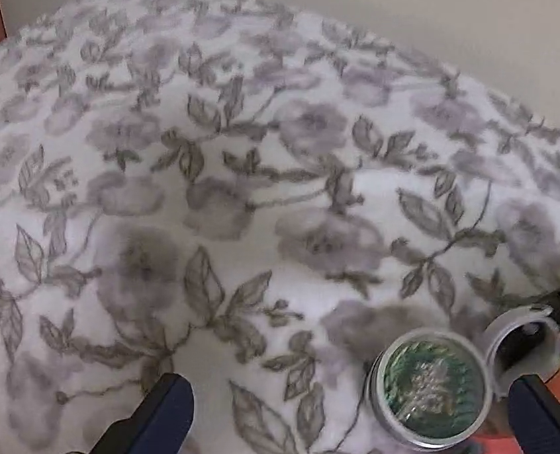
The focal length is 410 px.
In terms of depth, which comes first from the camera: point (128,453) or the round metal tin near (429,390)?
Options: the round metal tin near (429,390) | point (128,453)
point (128,453)
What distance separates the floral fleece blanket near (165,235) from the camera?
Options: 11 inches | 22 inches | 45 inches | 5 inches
11 inches
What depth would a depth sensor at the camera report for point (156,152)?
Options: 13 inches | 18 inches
13 inches
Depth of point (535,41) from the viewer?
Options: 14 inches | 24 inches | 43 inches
14 inches
